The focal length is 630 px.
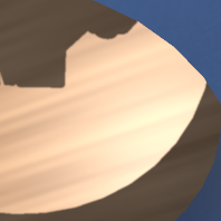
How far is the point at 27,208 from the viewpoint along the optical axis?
13.6 centimetres

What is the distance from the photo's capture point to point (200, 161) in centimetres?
13.0

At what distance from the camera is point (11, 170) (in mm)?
131

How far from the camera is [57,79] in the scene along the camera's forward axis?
12.1cm
